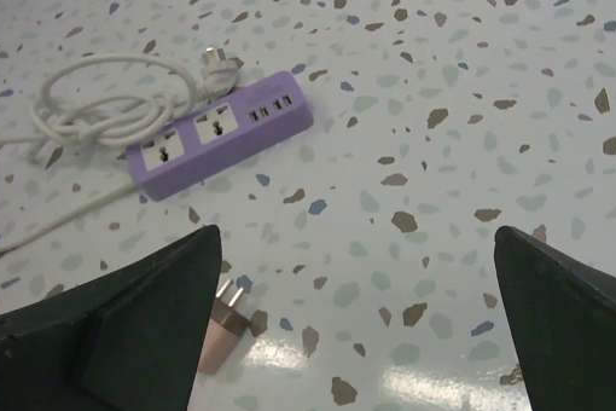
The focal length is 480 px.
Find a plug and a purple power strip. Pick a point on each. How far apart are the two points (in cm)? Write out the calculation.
Plug: at (226, 328), depth ≈ 31.4 cm
Purple power strip: at (267, 113), depth ≈ 40.3 cm
Offset across the image ≈ 15.5 cm
Depth offset = 40.3 - 31.4 = 8.9 cm
Straight-line distance = √(offset across the image² + depth offset²) = √(15.5² + 8.9²) = 17.9 cm
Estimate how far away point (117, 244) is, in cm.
39.1
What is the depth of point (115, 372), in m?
0.086
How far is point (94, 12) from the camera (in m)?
0.568
